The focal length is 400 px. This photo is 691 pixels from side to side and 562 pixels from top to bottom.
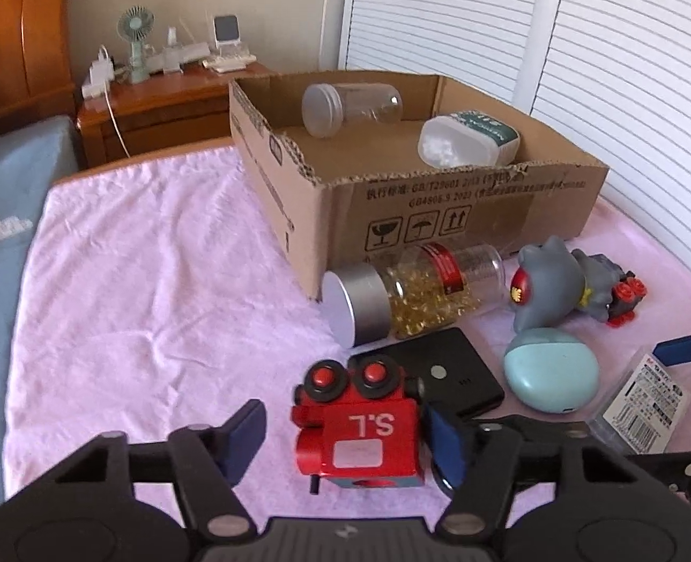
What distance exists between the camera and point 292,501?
0.469 feet

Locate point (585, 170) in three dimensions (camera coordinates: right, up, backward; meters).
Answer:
(0.174, 0.084, -0.248)

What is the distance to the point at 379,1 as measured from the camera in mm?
943

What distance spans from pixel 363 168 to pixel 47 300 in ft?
0.855

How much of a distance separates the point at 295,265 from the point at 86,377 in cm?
13.3

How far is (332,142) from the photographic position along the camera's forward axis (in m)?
0.366

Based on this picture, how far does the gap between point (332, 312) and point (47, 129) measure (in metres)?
0.870

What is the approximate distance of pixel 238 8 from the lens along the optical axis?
975 mm

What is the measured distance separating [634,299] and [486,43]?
2.297 feet

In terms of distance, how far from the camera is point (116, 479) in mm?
65

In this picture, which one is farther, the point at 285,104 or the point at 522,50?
the point at 522,50

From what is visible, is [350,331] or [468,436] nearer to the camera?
[468,436]

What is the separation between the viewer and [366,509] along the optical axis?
143 mm

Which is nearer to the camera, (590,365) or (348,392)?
(348,392)

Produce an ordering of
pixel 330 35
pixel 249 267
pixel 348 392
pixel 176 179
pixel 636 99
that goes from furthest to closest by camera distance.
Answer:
1. pixel 330 35
2. pixel 636 99
3. pixel 176 179
4. pixel 249 267
5. pixel 348 392

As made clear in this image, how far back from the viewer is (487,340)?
21.7cm

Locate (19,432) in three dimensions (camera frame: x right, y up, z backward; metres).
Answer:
(-0.166, -0.072, -0.141)

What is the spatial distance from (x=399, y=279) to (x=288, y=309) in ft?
0.225

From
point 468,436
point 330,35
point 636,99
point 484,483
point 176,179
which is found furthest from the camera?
point 330,35

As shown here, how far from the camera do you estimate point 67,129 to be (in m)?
0.654

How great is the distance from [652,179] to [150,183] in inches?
25.89

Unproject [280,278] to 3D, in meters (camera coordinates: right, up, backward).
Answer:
(-0.039, 0.001, -0.239)

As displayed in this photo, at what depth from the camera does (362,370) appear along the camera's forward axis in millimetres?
145
